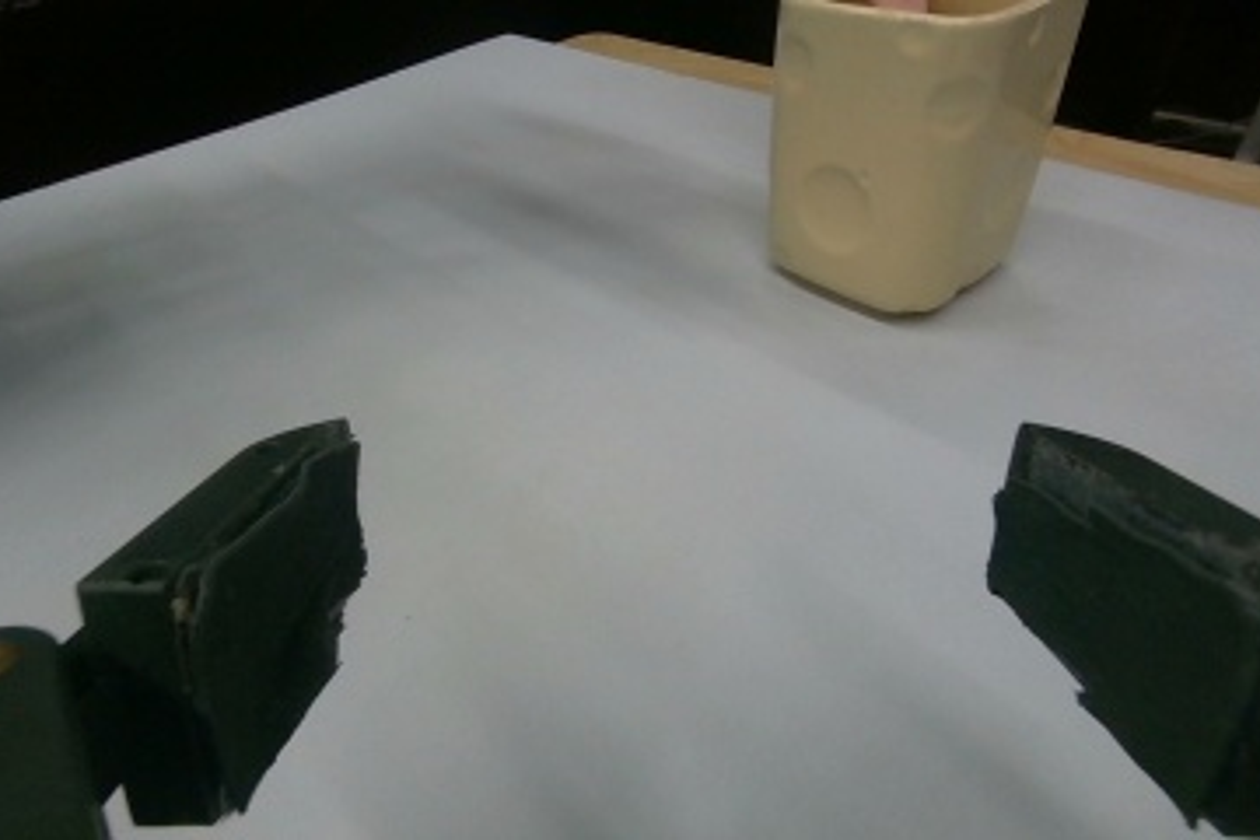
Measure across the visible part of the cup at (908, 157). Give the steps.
Physical span: about 9.7 cm
Opposite edges: (771, 157), (1041, 157)
Span in the image = 1041 - 771 = 270 px
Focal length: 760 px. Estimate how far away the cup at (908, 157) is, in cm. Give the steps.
Depth = focal length * physical span / span in the image = 760 * 9.7 / 270 = 27.3 cm
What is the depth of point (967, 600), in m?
0.20
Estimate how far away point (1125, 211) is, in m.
0.34
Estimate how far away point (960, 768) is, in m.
0.17
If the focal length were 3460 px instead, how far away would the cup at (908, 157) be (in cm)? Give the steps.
Depth = focal length * physical span / span in the image = 3460 * 9.7 / 270 = 124.3 cm
